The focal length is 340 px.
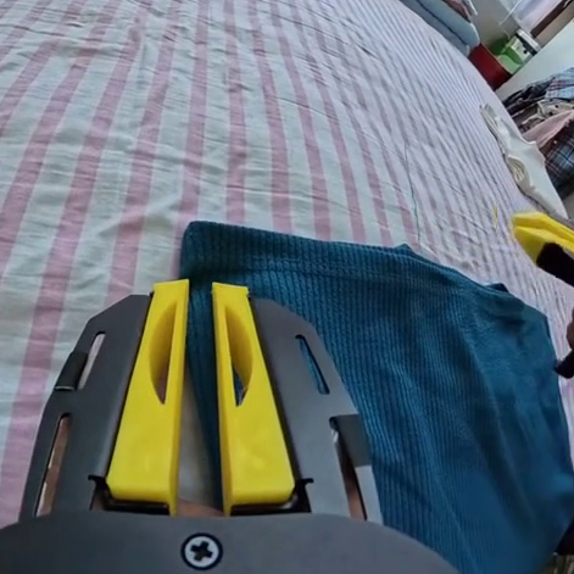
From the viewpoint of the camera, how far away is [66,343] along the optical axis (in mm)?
188

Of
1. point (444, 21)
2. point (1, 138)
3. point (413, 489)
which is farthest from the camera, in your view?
point (444, 21)

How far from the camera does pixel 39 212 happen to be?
20.4 cm

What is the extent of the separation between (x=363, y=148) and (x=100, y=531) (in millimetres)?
499

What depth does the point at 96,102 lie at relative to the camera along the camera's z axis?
0.871ft

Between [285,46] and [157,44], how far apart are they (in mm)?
235

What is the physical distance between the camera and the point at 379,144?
0.496 meters

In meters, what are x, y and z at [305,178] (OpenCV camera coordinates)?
(0.023, -0.116, 0.367)

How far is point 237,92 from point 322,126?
0.120m

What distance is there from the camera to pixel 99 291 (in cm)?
21.2

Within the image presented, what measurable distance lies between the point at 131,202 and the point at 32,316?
0.119 metres

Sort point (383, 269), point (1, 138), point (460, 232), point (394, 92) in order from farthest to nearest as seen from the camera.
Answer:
point (394, 92) > point (460, 232) > point (383, 269) > point (1, 138)

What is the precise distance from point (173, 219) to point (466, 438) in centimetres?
37.8

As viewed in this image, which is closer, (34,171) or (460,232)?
(34,171)

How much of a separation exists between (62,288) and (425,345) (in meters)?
0.345

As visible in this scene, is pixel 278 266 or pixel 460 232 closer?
pixel 278 266

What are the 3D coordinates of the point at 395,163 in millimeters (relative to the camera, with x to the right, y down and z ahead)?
(170, -180, 498)

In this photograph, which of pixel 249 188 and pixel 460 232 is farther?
pixel 460 232

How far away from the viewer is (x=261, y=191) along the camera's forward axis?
12.97 inches

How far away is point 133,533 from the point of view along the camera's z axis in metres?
0.046

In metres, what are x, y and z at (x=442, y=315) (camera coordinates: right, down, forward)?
(0.184, 0.032, 0.390)

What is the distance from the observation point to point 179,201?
274mm

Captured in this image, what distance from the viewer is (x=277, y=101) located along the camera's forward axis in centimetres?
40.8
